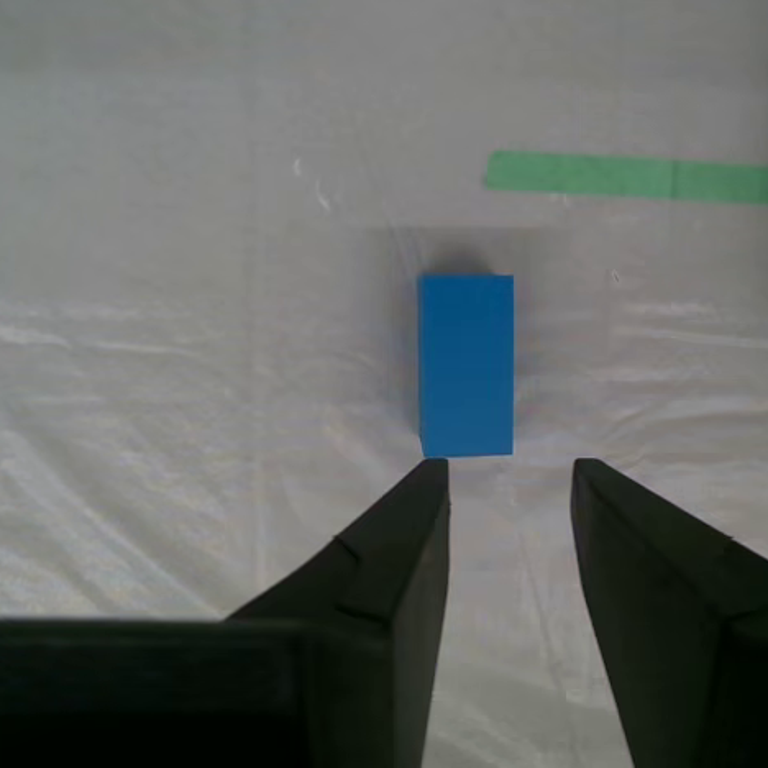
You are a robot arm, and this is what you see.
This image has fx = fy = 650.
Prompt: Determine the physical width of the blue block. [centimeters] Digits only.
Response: 4.1

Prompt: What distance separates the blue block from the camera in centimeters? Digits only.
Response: 27.5

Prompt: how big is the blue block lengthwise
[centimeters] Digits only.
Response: 7.8

